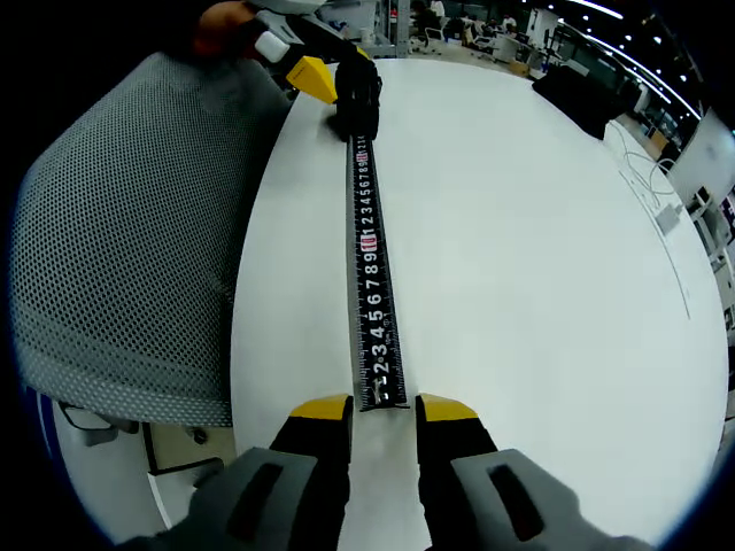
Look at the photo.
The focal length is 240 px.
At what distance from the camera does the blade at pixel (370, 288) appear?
Maybe 5.9 in.
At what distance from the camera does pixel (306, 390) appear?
Maybe 5.2 in.
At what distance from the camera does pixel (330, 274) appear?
Maybe 6.5 in.
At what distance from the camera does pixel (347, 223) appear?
Maybe 7.1 in.
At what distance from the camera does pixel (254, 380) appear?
Maybe 5.3 in.
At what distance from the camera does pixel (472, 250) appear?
Maybe 6.7 in.
